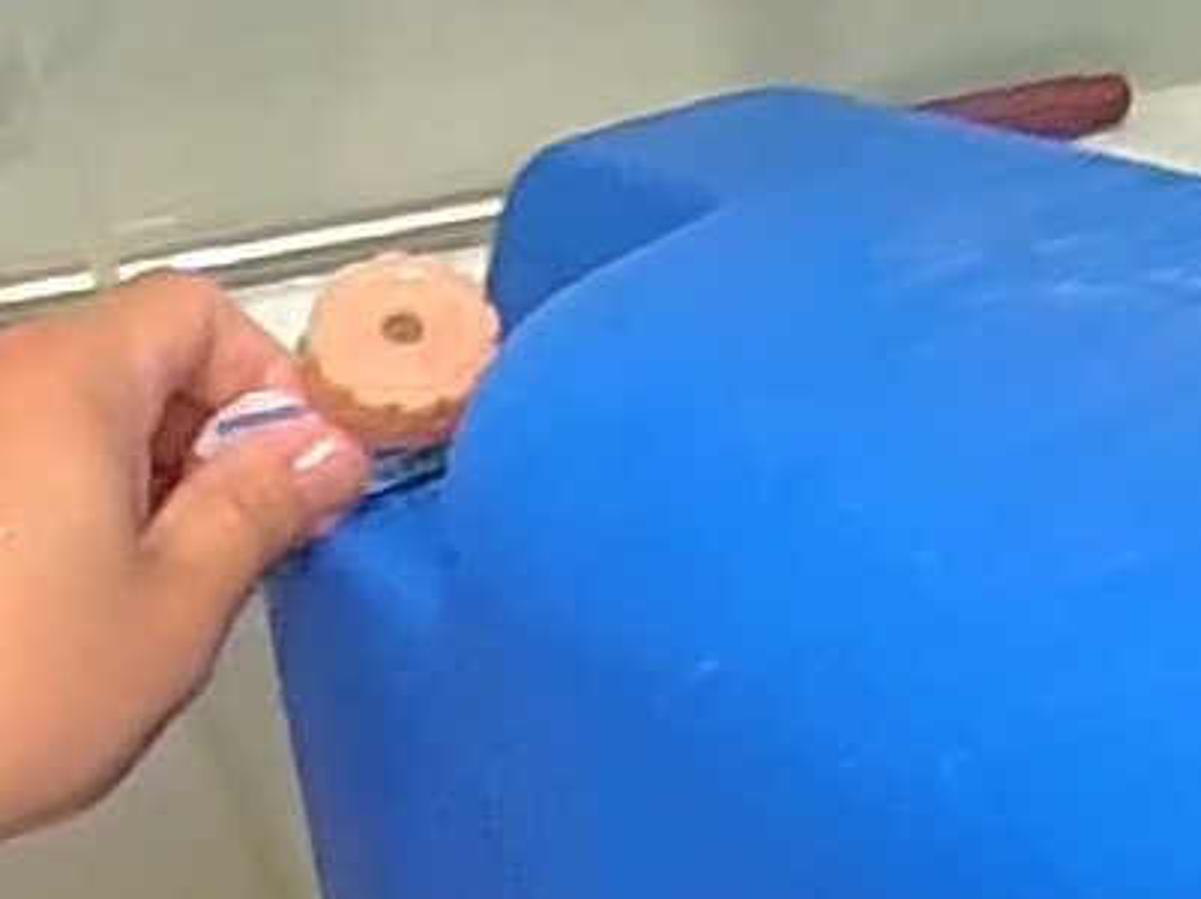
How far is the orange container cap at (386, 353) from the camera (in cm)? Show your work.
Edges: (296, 350), (496, 350)
Real size ≈ 3.9 cm
Size in pixels = 496 − 296 = 200 px
Focal length ≈ 2060 px
Distance = focal length × real size / size in pixels = 2060 × 3.9 / 200 = 40.2 cm
